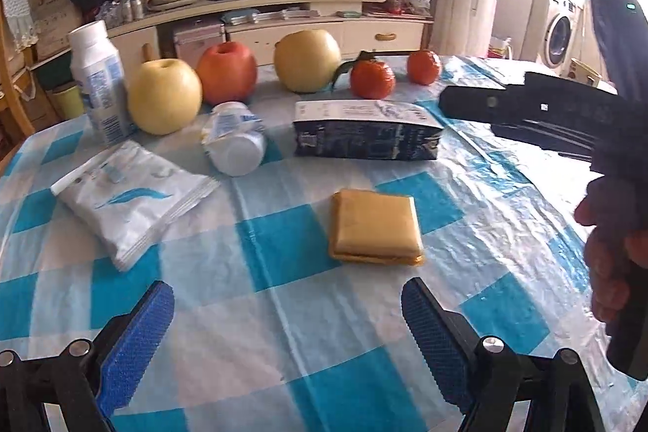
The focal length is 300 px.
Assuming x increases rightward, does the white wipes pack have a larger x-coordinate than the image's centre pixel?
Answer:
no
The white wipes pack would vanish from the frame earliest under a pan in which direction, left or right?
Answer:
right
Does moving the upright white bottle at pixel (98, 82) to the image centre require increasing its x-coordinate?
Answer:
yes
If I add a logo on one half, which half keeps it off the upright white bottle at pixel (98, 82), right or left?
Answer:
right
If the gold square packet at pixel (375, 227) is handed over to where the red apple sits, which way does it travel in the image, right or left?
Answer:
left
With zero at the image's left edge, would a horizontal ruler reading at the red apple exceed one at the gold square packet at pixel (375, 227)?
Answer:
no
